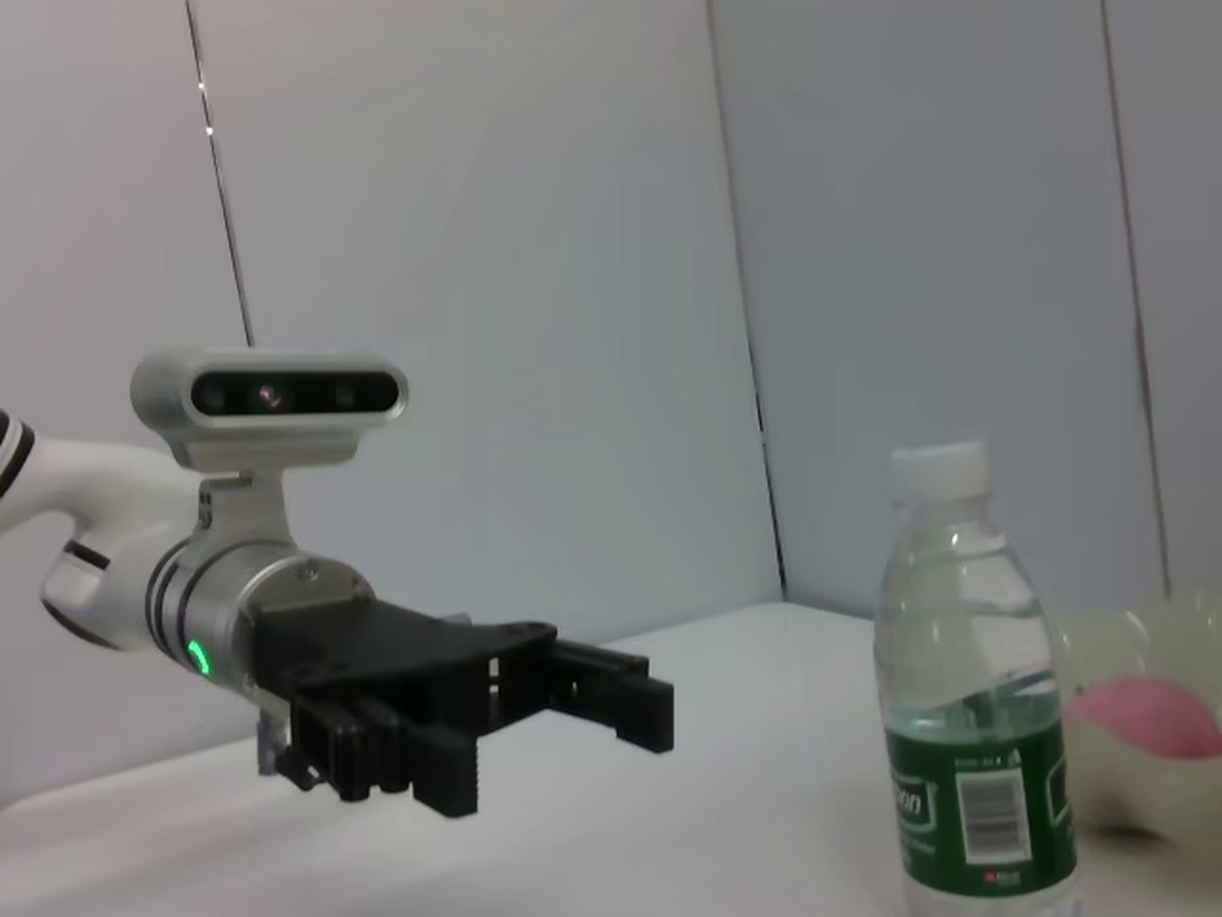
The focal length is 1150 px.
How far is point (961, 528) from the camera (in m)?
0.389
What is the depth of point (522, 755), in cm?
68.7
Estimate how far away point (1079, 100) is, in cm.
63.7
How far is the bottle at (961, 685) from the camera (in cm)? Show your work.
True size ≈ 5.9 cm
Endpoints: (880, 695), (1058, 674)
Size in the image = √((1058 − 880)² + (695 − 674)²) = 179 px
Depth = focal length × true size ÷ size in the image = 1150 × 5.9 ÷ 179 = 37.9 cm
